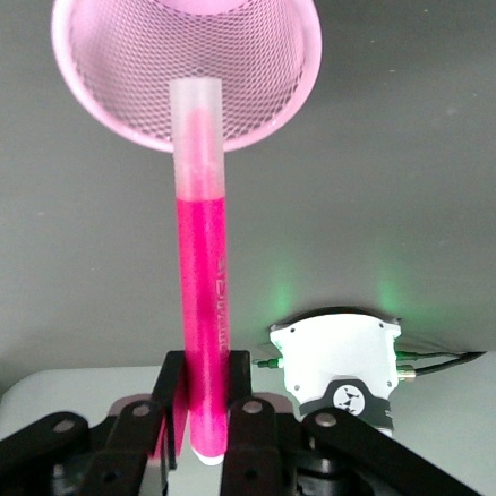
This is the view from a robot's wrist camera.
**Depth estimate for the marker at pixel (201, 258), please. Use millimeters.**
Around 139 millimeters.

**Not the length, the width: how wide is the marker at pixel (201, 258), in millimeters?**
Around 15 millimeters.

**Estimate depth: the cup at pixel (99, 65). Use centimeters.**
Around 16.8 centimeters.

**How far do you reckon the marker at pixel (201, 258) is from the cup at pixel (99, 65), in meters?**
Around 0.088 meters.

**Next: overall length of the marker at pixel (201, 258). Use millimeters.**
Around 130 millimeters.

